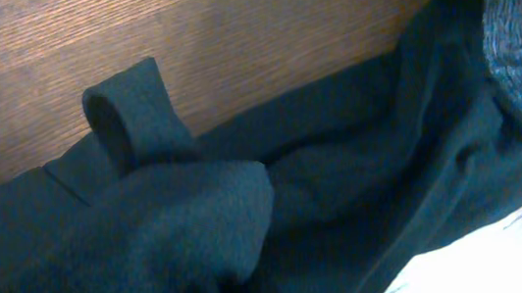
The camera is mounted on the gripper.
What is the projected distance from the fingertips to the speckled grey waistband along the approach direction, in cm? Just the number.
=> 16.2
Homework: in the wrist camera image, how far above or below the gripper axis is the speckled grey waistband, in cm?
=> up 5.1
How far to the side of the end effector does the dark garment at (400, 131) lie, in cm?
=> right 12.8
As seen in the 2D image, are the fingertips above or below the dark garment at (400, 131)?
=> below
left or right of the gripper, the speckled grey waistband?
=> right
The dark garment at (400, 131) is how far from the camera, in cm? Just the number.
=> 22.1
